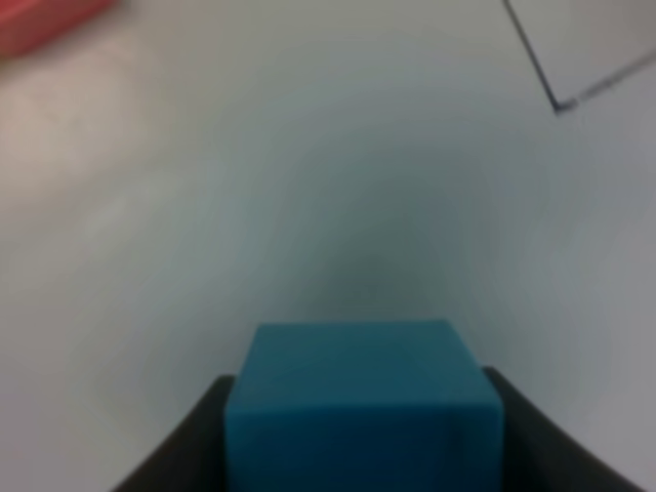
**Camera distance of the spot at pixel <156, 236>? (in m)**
Roughly 0.224 m.

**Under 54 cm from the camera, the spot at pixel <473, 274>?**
Yes.

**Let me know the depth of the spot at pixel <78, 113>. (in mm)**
Roughly 220 mm.

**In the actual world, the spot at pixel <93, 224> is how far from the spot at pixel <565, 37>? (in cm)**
Roughly 19.7 cm.

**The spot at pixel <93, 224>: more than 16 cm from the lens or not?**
Yes.

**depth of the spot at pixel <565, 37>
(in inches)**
Roughly 9.9 in.

